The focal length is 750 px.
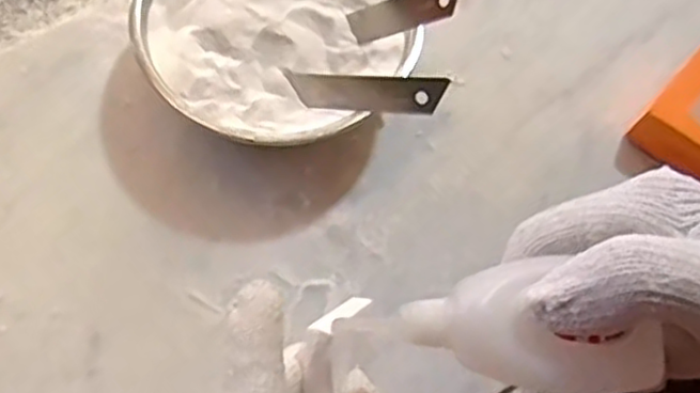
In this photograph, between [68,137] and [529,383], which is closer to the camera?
[529,383]

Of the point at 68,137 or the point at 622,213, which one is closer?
the point at 622,213

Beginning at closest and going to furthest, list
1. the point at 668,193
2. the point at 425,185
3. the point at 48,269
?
1. the point at 668,193
2. the point at 48,269
3. the point at 425,185

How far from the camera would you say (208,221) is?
0.392 meters

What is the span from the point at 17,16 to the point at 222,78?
0.161 metres

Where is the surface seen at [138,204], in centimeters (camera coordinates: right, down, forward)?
(-11.4, 0.4, 38.9)

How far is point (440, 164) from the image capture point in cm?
41.8

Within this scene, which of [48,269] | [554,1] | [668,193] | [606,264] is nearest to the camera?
[606,264]

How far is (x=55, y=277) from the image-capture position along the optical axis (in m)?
0.372

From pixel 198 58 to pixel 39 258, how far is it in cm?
13.5

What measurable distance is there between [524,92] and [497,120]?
0.025m

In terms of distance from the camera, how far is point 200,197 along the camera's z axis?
15.66 inches

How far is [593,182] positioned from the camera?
1.384 ft

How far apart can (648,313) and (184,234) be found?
9.08 inches

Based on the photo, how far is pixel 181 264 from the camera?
1.249 feet

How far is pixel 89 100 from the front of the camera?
40.8 cm

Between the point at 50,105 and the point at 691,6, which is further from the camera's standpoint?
the point at 691,6

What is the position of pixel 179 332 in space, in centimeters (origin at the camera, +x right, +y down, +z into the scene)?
(-8.7, 6.9, 36.8)

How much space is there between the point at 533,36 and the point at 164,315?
0.264 metres

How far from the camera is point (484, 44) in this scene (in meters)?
0.453

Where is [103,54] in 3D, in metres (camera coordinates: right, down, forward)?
(-0.144, -0.083, 0.421)

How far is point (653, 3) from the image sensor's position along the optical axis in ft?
1.550

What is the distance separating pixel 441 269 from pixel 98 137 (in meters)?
0.200
